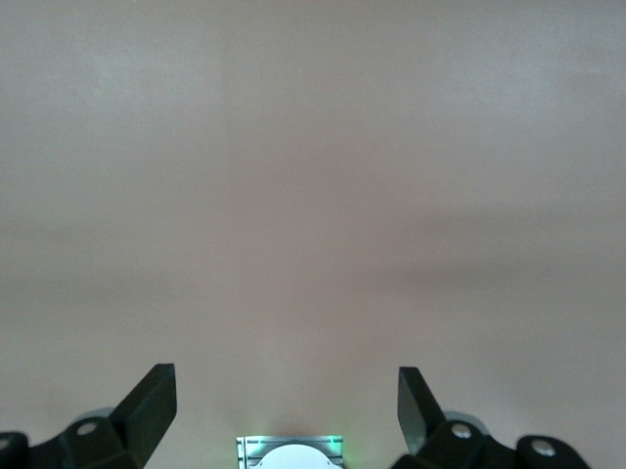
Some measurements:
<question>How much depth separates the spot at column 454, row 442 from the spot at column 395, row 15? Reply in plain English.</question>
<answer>40.6 centimeters.</answer>
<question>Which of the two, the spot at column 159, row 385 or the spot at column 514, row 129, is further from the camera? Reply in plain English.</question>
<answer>The spot at column 514, row 129, I'd say.</answer>
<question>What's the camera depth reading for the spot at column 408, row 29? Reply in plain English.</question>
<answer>It's about 51.1 centimeters away.</answer>
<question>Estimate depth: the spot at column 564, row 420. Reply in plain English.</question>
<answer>Somewhere near 70.2 centimeters.</answer>
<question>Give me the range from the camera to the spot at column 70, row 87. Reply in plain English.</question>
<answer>Looks like 52.2 centimeters.</answer>
